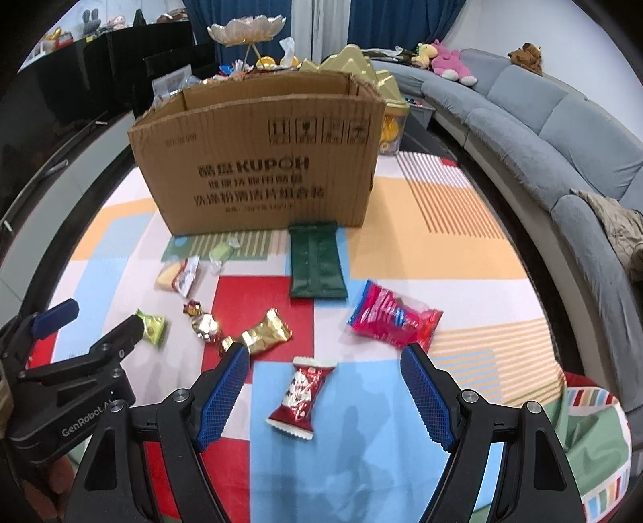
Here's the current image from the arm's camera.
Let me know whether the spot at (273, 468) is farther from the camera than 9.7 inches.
nope
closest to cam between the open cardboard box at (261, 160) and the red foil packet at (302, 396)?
The red foil packet sits closer.
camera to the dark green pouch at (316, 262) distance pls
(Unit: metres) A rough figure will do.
I'd say 0.24 metres.
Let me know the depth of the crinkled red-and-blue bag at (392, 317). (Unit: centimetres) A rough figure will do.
Somewhere near 18 centimetres.
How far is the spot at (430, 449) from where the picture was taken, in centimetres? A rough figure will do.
Its depth is about 15 centimetres.
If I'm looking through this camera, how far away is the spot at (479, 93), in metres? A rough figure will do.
Maybe 1.34 metres.
